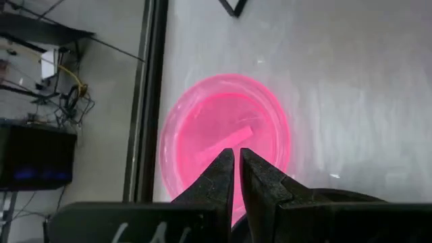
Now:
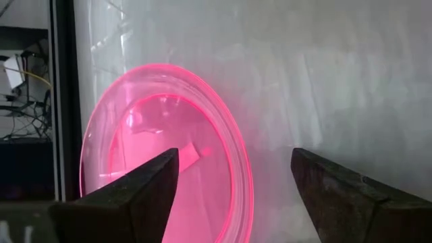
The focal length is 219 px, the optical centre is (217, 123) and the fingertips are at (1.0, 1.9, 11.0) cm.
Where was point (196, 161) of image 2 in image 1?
[250, 137]
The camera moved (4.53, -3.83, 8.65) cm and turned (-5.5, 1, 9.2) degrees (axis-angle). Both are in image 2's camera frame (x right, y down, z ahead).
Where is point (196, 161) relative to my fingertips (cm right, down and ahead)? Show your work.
In image 1: (250, 137)
Lens distortion: small
With the camera's turn undone = (250, 137) rotated by (5.5, -1, -9.2) degrees = (246, 111)
Parallax in x = 246 - 196 = 50 px
Pixels from centre = 246 - 217 = 29 px
Depth = (focal length * move right - pixels from centre * move ahead) / parallax = (219 * 4.53 - 29 * 8.65) / 50 = (992.07 - 250.85) / 50 = 741.22 / 50 = 14.8 cm
Right of the camera = (x - centre x) * depth / focal length = (196 - 217) * 14.8 / 219 = -1.4 cm
Down from the camera = (y - centre y) * depth / focal length = (161 - 123) * 14.8 / 219 = 2.6 cm
From the fingertips = (right, down, depth) - fingertips = (-1.4, 2.6, 14.8) - (1.0, 1.9, 11.0) = (-2.4, 0.7, 3.8) cm
Between the fingers? no
